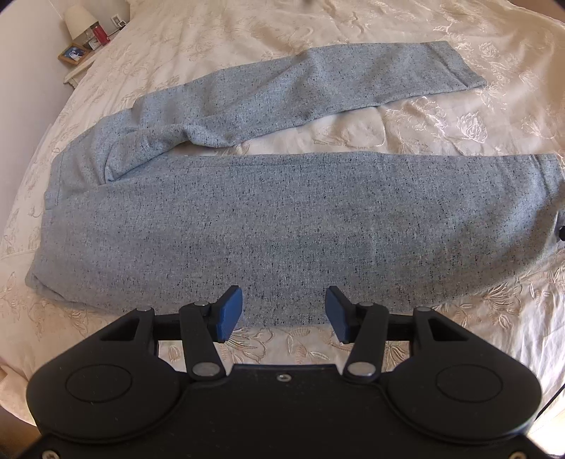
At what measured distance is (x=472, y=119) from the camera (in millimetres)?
300

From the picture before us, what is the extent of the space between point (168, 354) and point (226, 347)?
7.3cm

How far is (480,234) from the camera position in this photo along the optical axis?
0.774 feet

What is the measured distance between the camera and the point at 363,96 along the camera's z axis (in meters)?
0.338

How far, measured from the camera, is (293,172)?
302 millimetres

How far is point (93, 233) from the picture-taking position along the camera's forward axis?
1.063 feet

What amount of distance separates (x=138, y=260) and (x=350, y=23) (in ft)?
1.958

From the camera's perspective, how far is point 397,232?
0.258 meters

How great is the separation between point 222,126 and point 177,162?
0.272ft

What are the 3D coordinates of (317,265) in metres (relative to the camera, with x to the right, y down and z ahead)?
(0.033, 0.034, 0.264)

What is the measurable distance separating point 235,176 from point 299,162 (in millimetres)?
79

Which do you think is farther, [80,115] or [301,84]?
[80,115]

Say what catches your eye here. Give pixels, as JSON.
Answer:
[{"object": "nightstand", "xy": [78, 72]}]

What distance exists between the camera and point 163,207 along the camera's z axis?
32.5 centimetres

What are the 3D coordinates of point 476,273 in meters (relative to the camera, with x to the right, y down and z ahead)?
(0.201, 0.043, 0.225)

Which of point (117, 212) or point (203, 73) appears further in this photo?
point (203, 73)

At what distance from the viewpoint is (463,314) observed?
0.220 meters
